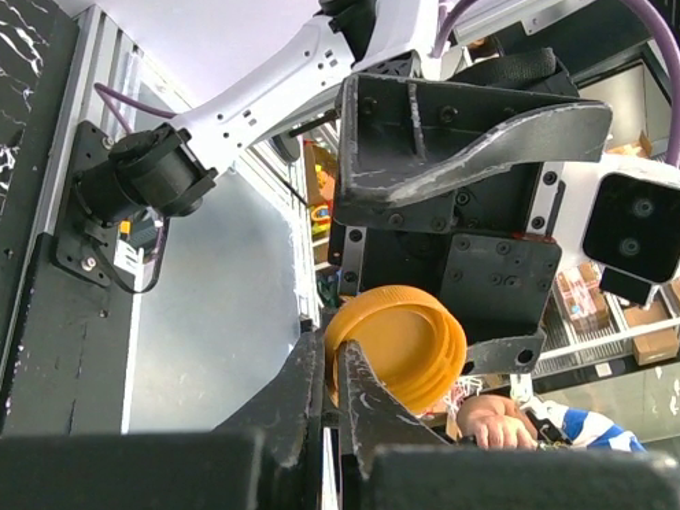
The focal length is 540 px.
As seen in the photo, which lies farther from the camera: point (461,129) or point (621,322)? Answer in a sentence.

Looking at point (461,129) and point (621,322), the one further back is point (621,322).

Work out how far point (154,220) is from point (291,80). Tell me briefly.

Point (154,220) and point (291,80) are 26.6 cm apart.

What's the distance from my viewpoint to point (291,80)? Tell me briefly.

The depth of point (291,80) is 54.2 cm.

Along the viewing direction, how far away is point (154,220)? Tell me briefly.

Point (154,220) lies at roughly 67.9 cm from the camera.

What's the camera's distance to point (155,333)? Tell me briefly.

The camera is separated from point (155,333) by 62.2 cm.

In this picture, how far from the camera is point (224,222)? Answer in a sentence.

The estimated depth of point (224,222) from the camera is 85.1 cm.

Tell me the distance from the camera to point (211,239). Answer in a sentence.

Relative to the camera, point (211,239) sits at a depth of 80.5 cm.

How far do you reckon point (461,129) is from point (155,333)? Answer in a sentence.

The actual distance between point (461,129) and point (155,333) is close to 51.2 cm.

